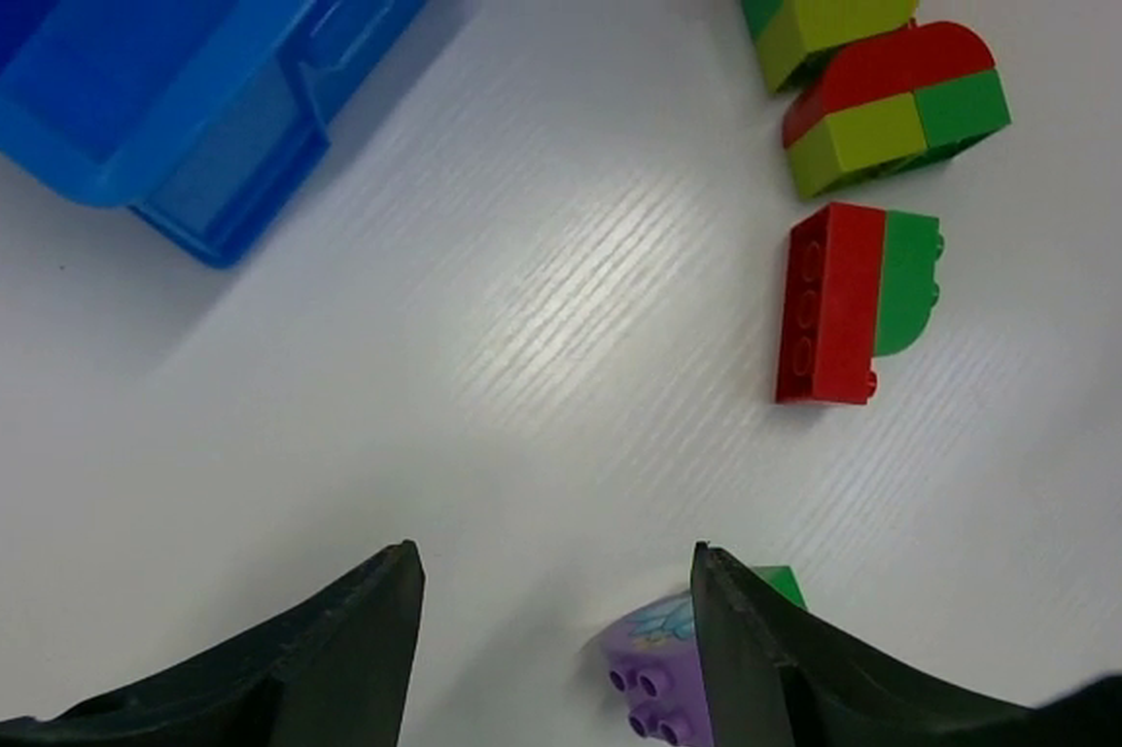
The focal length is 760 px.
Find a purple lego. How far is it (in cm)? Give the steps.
Location: (648, 646)
Edge pixels: (643, 607), (664, 740)
Span in the image = √((664 − 643)² + (740 − 607)²) = 135 px
Real span ≈ 4.5 cm
Distance = focal length × real span / span in the image = 760 × 4.5 / 135 = 25.3 cm
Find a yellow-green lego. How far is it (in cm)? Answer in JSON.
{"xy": [868, 141], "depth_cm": 24.2}
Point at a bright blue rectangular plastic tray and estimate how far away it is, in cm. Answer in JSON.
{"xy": [181, 111], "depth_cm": 16.3}
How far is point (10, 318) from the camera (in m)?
0.234
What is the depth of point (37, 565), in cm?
23.8
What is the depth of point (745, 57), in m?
0.265
